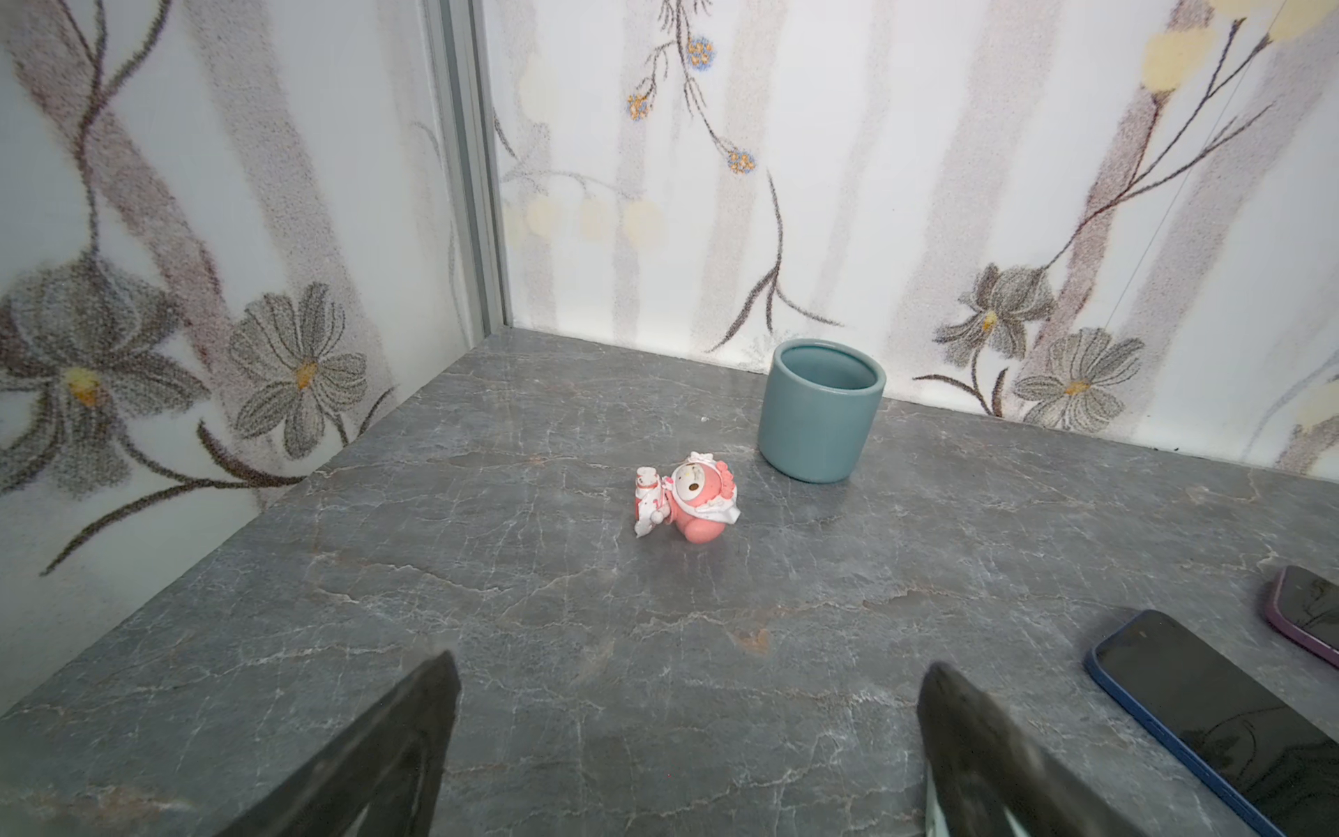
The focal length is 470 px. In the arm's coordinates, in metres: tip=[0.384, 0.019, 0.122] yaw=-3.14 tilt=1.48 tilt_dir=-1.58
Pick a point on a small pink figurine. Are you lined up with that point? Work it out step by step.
Small pink figurine: at (689, 504)
Going straight down, the gripper lands: below the picture
Error right in the picture ≈ 0.013 m
Error up in the picture ≈ 0.140 m
Picture right, in the arm's axes = (cos(yaw), sin(yaw)) = (cos(-3.14), sin(-3.14)) = (-1.000, -0.002)
Picture up, in the arm's axes = (-sin(yaw), cos(yaw)) = (0.002, -1.000)
Move = error right × picture right + error up × picture up = 0.013 × (-1.000, -0.002) + 0.140 × (0.002, -1.000) = (-0.013, -0.140) m
Target = tip + move = (0.384, 0.019) + (-0.013, -0.140) = (0.371, -0.121) m
Distance to move = √((-0.013)² + (-0.140)²) = 0.141 m
Lined up (within 0.02 m)? 0.141 ≥ 0.02, so no
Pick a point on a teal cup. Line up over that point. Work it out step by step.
Teal cup: at (823, 409)
Going straight down, the gripper lands: below the picture
Error right in the picture ≈ 0.097 m
Error up in the picture ≈ 0.199 m
Picture right, in the arm's axes = (cos(yaw), sin(yaw)) = (cos(-3.14), sin(-3.14)) = (-1.000, -0.002)
Picture up, in the arm's axes = (-sin(yaw), cos(yaw)) = (0.002, -1.000)
Move = error right × picture right + error up × picture up = 0.097 × (-1.000, -0.002) + 0.199 × (0.002, -1.000) = (-0.097, -0.199) m
Target = tip + move = (0.384, 0.019) + (-0.097, -0.199) = (0.287, -0.180) m
Distance to move = √((-0.097)² + (-0.199)²) = 0.221 m
Lined up to begin with (within 0.02 m)? 0.221 ≥ 0.02, so no
